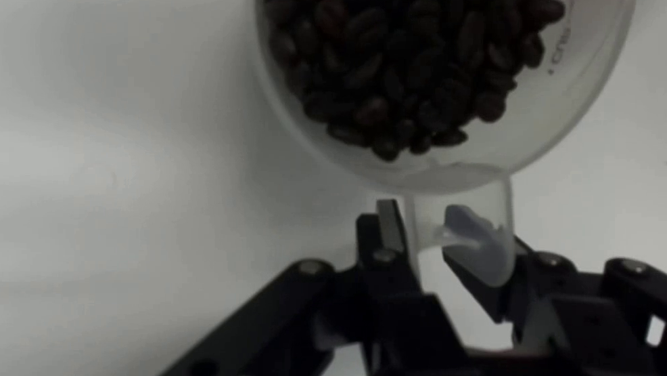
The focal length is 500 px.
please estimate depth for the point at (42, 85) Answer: Roughly 165 millimetres from the viewpoint.
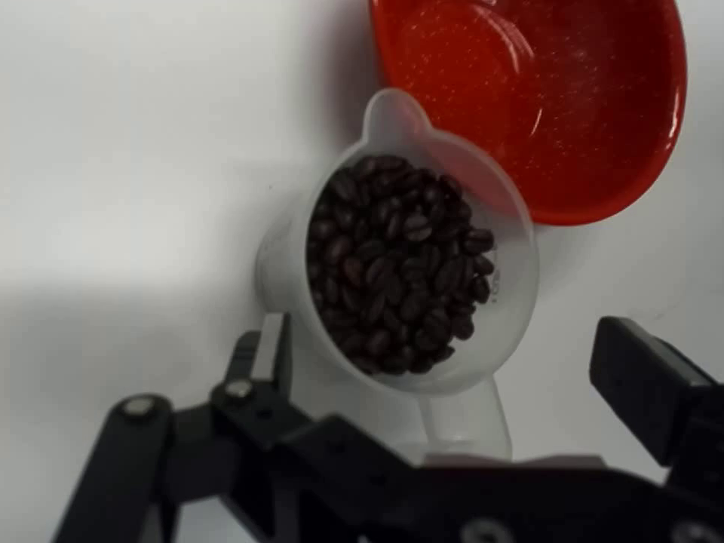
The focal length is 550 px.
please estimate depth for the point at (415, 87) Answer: Roughly 277 millimetres from the viewpoint.
